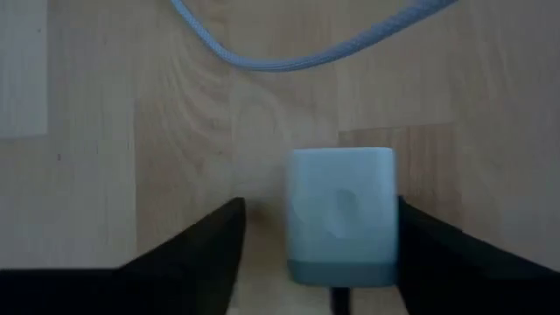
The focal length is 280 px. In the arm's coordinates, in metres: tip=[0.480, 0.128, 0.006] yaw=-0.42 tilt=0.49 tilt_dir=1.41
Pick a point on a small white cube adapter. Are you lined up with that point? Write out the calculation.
Small white cube adapter: at (341, 214)
Where the gripper would land: (310, 206)
Error right in the image ≈ 0.010 m
Error up in the image ≈ -0.001 m
Image right, in the arm's axes = (cos(yaw), sin(yaw)) = (cos(-0.42), sin(-0.42)) = (0.913, -0.408)
Image up, in the arm's axes = (-sin(yaw), cos(yaw)) = (0.408, 0.913)
Move = error right × image right + error up × image up = 0.010 × (0.913, -0.408) + (-0.001) × (0.408, 0.913) = (0.009, -0.005) m
New position = tip + move = (0.480, 0.128) + (0.009, -0.005) = (0.489, 0.123) m
Length of the move = √(0.009² + (-0.005)²) = 0.010 m
Lined up (within 0.02 m)? 0.010 < 0.02, so yes
